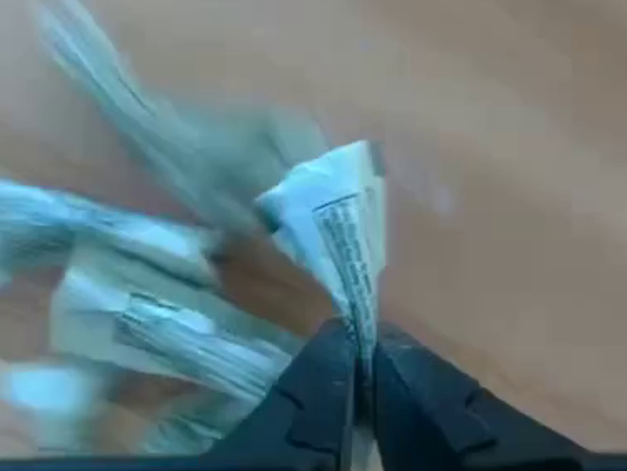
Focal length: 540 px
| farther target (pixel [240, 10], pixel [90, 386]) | pixel [90, 386] |
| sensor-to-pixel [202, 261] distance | 118 mm |
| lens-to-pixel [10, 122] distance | 111 mm |
